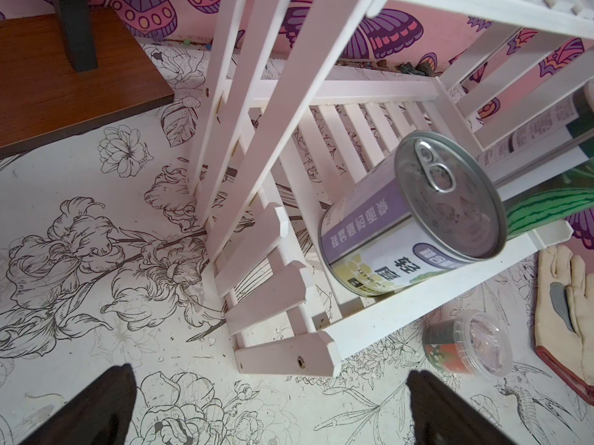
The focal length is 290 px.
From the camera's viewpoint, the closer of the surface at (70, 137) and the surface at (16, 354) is the surface at (16, 354).
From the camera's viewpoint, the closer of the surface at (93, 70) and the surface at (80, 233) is the surface at (80, 233).
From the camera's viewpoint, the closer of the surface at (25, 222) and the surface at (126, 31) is the surface at (25, 222).
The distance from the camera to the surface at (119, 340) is 246 millimetres.
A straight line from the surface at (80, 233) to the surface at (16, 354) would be 104 millimetres long.
